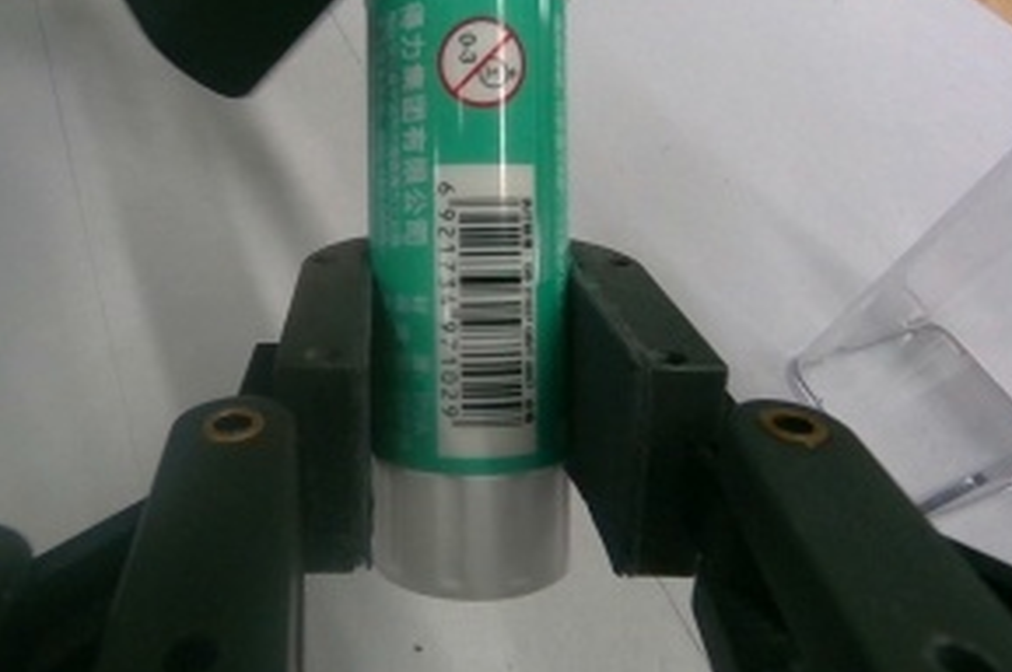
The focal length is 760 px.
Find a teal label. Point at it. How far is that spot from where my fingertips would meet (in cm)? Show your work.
Where the fingertips would meet: pixel (458, 306), depth ≈ 11.2 cm
Teal label: pixel (467, 232), depth ≈ 8.9 cm
Ahead = object depth − fingertip depth = 8.9 − 11.2 = -2.3 cm
Right of the fingertips ≈ -0.1 cm
Down from the fingertips ≈ -1.0 cm
Straight-line distance = √(ahead² + right² + down²) = √((-2.3)² + (-0.1)² + (-1.0)²) = 2.5 cm
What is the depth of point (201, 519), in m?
0.057
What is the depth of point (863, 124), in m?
0.267
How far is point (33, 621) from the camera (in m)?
0.060
